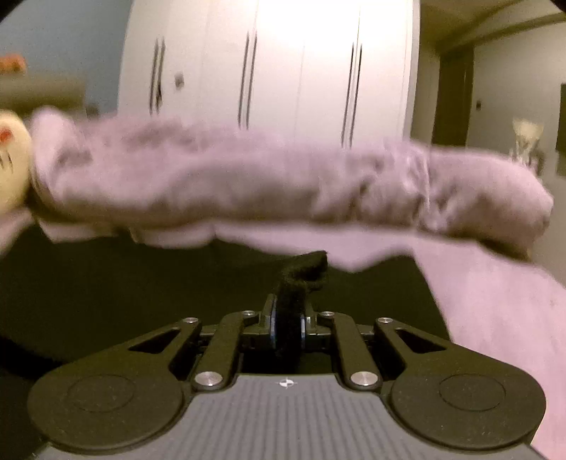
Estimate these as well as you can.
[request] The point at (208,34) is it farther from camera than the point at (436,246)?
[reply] yes
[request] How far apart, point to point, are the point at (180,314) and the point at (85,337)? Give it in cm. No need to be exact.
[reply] 9 cm
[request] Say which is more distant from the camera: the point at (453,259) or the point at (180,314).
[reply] the point at (453,259)
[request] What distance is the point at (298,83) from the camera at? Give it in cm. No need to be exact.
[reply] 172 cm
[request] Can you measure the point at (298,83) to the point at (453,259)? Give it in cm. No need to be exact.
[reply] 181 cm
